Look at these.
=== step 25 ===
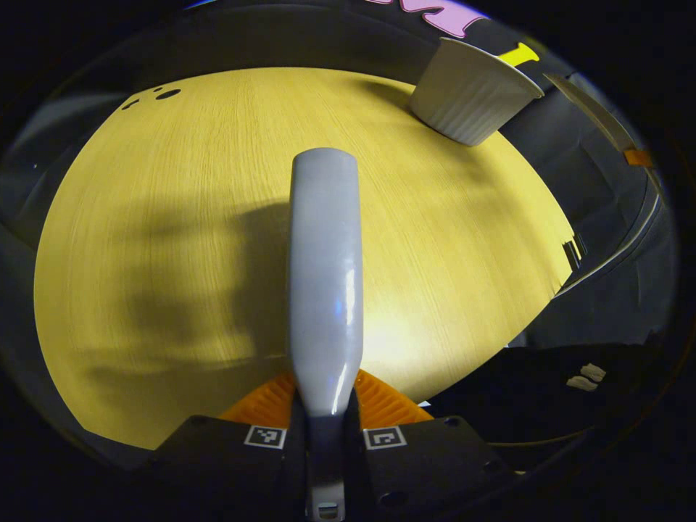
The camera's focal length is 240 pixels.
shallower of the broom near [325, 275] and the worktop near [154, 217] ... the broom
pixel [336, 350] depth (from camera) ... 93 millimetres
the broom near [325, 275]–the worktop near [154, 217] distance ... 171 millimetres
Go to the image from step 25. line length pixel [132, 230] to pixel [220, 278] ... 105 millimetres
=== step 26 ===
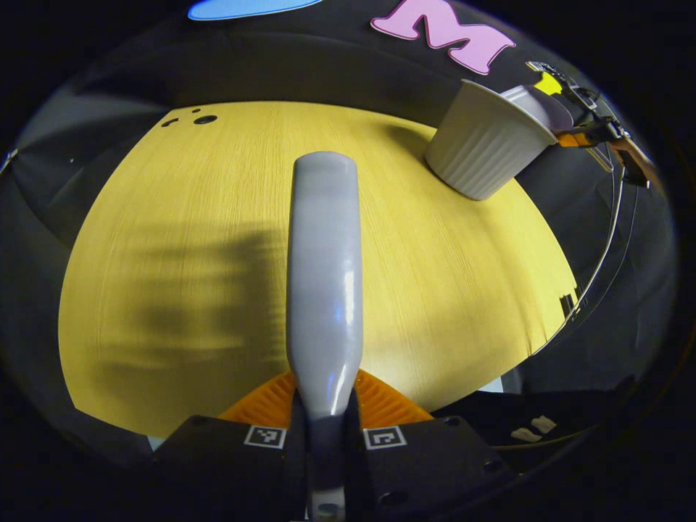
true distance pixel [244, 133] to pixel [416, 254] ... 340 millimetres
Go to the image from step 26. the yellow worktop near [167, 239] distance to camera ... 193 millimetres
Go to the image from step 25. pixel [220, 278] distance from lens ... 151 millimetres
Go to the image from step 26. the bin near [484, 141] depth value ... 266 millimetres
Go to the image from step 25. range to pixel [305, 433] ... 73 millimetres
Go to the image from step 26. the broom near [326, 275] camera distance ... 99 millimetres
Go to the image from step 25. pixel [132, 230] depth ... 134 millimetres
